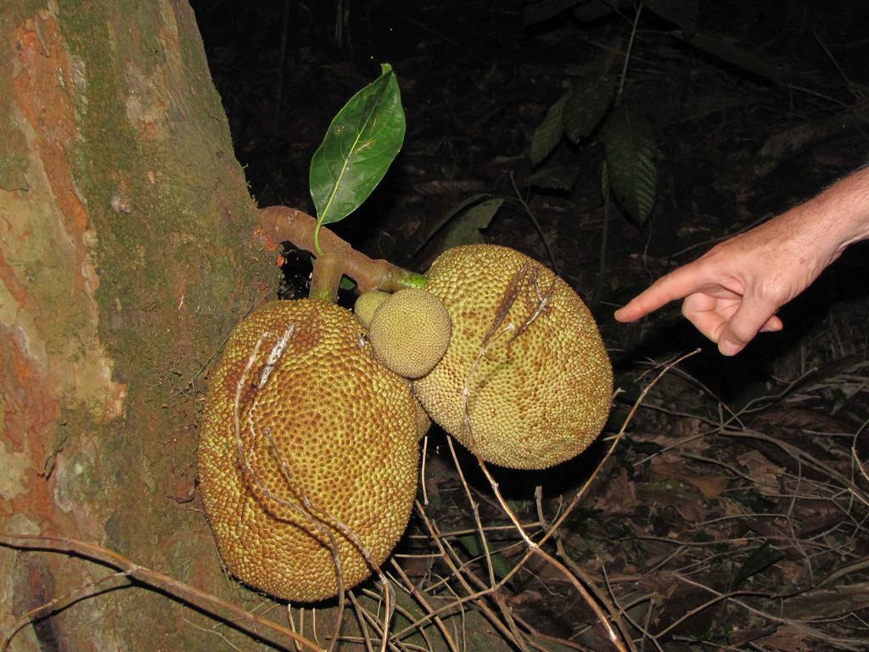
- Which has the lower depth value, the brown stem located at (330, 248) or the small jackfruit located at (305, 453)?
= small jackfruit
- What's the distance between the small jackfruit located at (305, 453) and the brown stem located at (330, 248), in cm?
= 18.8
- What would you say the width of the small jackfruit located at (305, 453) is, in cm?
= 16.2
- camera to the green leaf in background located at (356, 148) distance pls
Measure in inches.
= 31.3
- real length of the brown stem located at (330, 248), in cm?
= 14.8
